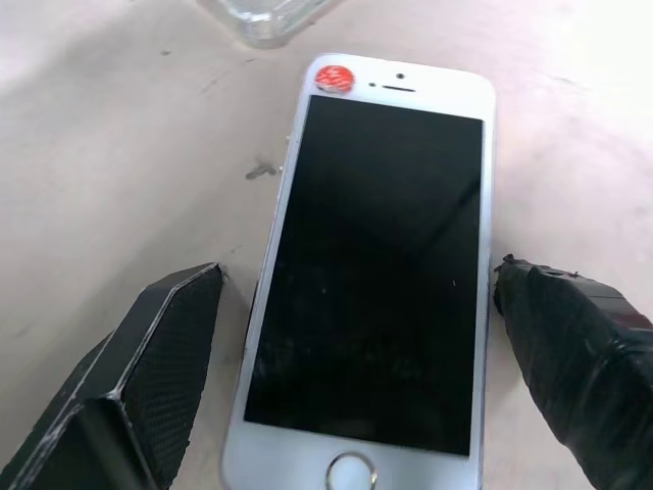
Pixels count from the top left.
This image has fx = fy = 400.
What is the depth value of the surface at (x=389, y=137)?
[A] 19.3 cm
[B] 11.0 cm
[B] 11.0 cm
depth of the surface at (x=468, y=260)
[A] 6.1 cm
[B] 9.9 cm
[B] 9.9 cm
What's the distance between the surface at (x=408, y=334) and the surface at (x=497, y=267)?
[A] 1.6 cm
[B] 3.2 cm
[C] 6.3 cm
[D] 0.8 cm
[B] 3.2 cm
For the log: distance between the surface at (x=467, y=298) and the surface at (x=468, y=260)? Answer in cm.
1.0 cm
